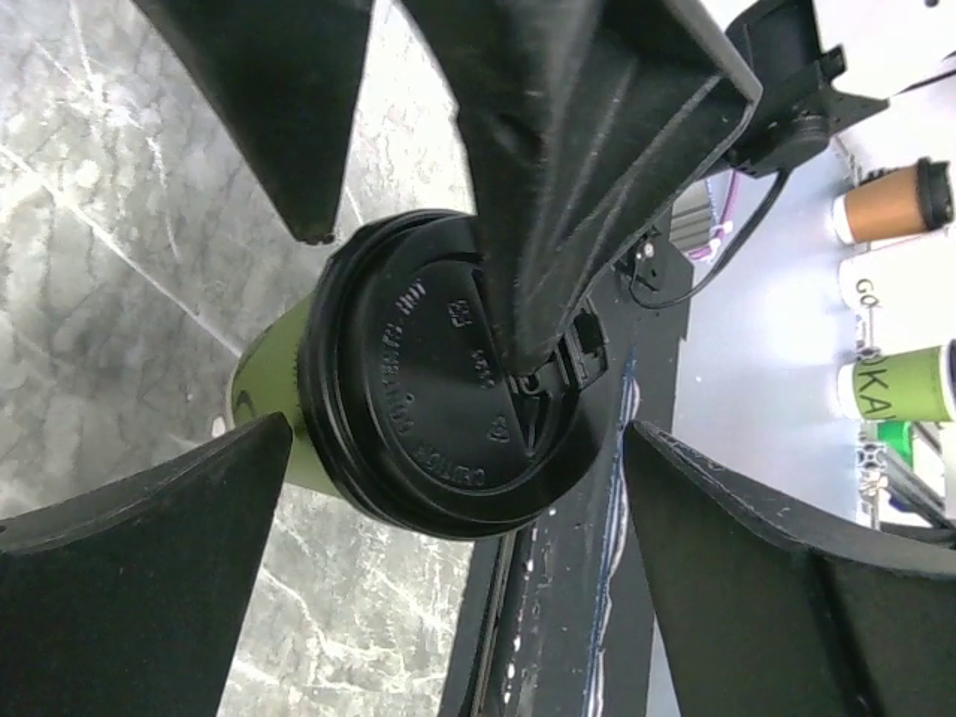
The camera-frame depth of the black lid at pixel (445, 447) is 13.3 cm.
